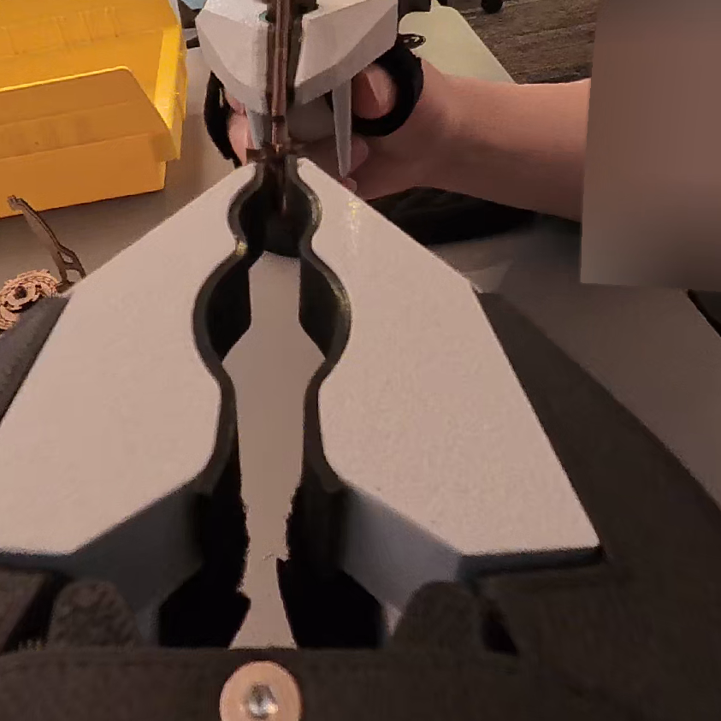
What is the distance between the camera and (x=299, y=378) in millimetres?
353

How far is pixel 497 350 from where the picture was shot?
90 millimetres

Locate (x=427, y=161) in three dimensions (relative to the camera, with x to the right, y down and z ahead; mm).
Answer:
(30, -96, 315)

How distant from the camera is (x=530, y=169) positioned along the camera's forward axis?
355 millimetres

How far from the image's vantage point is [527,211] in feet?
1.377

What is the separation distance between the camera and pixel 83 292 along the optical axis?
0.093 metres

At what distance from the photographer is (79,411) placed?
78 millimetres

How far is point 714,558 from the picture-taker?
72 mm

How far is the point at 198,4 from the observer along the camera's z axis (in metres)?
0.197

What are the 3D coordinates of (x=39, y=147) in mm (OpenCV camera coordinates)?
(-218, -146, 425)

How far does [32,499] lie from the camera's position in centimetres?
7.0

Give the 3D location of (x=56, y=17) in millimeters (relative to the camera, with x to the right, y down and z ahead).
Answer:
(-269, -304, 534)
